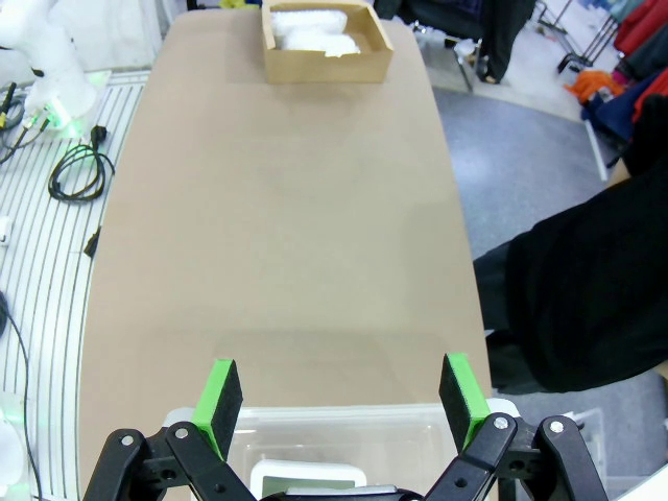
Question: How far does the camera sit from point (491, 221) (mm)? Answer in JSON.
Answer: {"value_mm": 1782}

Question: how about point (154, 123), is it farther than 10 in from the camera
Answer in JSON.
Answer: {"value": true}

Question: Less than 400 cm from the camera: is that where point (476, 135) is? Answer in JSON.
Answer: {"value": true}

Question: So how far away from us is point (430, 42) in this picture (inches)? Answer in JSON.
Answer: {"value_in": 90.3}

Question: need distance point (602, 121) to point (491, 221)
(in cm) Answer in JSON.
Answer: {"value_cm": 155.5}

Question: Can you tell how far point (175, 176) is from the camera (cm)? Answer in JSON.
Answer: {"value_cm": 57.6}

